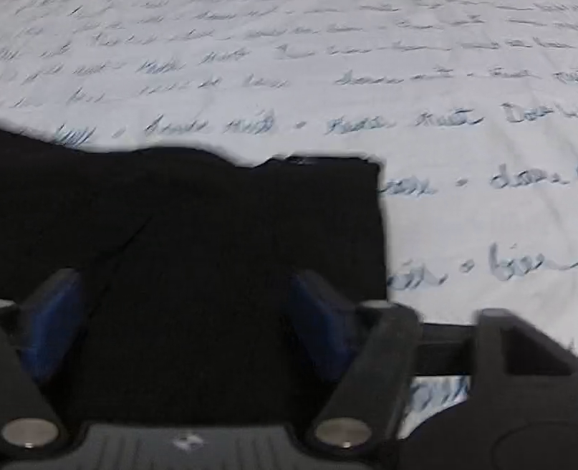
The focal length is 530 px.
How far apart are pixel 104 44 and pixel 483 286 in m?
0.442

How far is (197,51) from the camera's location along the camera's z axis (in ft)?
1.522

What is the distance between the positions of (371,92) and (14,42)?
427 mm

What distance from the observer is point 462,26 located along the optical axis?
474 millimetres

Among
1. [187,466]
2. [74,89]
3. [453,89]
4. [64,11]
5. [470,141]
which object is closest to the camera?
[187,466]

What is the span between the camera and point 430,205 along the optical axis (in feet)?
0.880

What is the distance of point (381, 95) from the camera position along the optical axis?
366 millimetres

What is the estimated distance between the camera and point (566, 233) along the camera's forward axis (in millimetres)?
245

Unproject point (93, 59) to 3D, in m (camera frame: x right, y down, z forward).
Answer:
(-0.185, -0.166, 0.467)

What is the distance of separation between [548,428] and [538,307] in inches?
6.60

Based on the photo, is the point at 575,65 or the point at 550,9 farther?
the point at 550,9

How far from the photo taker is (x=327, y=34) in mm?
476

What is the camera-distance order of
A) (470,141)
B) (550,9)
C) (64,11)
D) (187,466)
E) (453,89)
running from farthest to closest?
(64,11) → (550,9) → (453,89) → (470,141) → (187,466)

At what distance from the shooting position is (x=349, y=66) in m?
0.409

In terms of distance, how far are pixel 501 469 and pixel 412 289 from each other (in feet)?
0.565

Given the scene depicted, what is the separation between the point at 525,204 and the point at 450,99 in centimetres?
12.0

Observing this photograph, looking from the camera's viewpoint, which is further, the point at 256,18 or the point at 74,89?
the point at 256,18

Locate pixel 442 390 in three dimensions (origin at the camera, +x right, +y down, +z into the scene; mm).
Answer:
(51, 51, 164)

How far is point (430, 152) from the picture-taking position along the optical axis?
30.5cm

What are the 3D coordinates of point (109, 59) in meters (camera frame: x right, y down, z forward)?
(-0.167, -0.164, 0.464)

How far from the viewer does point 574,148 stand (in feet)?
0.980

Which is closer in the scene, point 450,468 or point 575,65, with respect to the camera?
point 450,468

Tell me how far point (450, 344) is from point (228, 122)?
0.915ft
